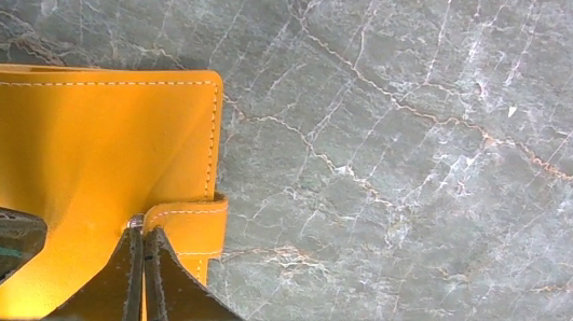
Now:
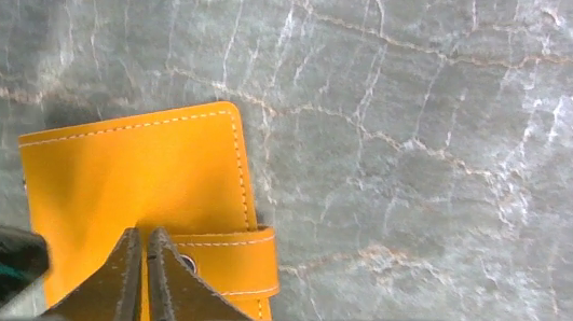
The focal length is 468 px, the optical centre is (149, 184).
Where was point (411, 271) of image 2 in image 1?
[309, 270]
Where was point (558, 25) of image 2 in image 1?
[481, 97]
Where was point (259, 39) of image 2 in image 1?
[250, 42]
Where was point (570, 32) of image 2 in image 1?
[486, 105]
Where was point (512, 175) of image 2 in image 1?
[405, 208]
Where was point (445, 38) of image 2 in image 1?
[401, 85]
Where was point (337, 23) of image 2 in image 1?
[322, 46]
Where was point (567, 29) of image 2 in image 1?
[485, 102]
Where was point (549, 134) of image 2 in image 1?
[442, 182]
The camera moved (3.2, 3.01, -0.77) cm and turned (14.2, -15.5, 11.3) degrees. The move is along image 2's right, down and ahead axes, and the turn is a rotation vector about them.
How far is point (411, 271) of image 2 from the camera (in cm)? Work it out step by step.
In image 1: (309, 270)
Lens distortion: small
With the camera's turn undone = (309, 270) rotated by (-14.2, 15.5, -11.3) degrees = (521, 366)
Parallax in x = 521 - 411 = 110 px
Pixels from centre = 521 - 149 = 372 px
Depth = (focal length · move right - pixels from centre · move ahead) / parallax = (468 · 3.2 - 372 · (-0.77)) / 110 = (1497.6 - (-286.44)) / 110 = 1784.04 / 110 = 16.2 cm
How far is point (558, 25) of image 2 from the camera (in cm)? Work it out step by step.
In image 1: (481, 97)
Lens distortion: small
With the camera's turn undone = (481, 97) rotated by (-14.2, 15.5, -11.3) degrees = (682, 114)
Parallax in x = 682 - 558 = 124 px
Pixels from centre = 682 - 149 = 533 px
Depth = (focal length · move right - pixels from centre · move ahead) / parallax = (468 · 3.2 - 533 · (-0.77)) / 124 = (1497.6 - (-410.41)) / 124 = 1908.01 / 124 = 15.4 cm
